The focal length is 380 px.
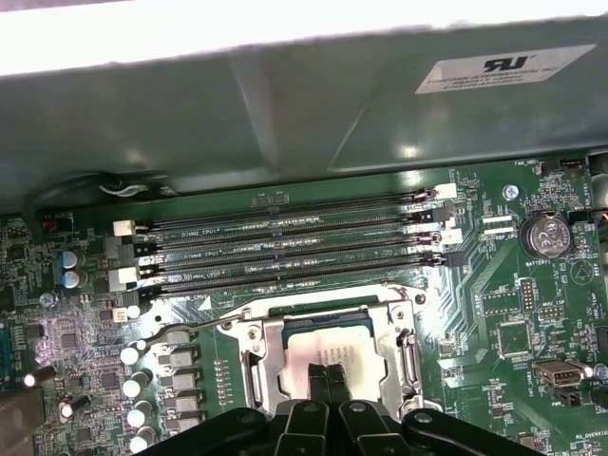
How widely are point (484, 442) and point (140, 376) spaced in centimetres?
14.7

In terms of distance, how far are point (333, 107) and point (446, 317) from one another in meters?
0.13

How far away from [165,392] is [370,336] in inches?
3.93

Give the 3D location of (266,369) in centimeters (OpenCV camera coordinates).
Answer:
(-1.7, 6.3, 17.2)

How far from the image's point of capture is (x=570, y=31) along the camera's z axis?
2.50 inches

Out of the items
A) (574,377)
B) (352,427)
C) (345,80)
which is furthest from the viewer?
(574,377)

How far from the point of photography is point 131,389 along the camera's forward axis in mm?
168

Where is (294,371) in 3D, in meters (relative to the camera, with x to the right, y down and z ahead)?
(-0.004, 0.064, 0.173)

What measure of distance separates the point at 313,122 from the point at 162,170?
0.07m

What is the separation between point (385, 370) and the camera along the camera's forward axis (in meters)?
0.18

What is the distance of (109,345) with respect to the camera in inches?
6.95

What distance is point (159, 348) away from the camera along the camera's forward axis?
0.578ft

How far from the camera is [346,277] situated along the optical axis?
0.18m

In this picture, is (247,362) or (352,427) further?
(247,362)

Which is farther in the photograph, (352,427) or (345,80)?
(352,427)

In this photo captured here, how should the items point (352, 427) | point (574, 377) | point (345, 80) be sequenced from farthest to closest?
point (574, 377), point (352, 427), point (345, 80)

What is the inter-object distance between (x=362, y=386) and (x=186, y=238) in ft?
0.35

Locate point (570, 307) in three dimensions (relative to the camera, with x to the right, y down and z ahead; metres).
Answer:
(0.134, 0.038, 0.187)

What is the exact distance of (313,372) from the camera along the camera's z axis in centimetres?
16.0

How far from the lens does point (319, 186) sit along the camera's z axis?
181 millimetres

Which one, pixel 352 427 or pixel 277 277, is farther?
pixel 277 277

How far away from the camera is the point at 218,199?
7.05 inches

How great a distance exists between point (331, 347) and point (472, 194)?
0.334ft
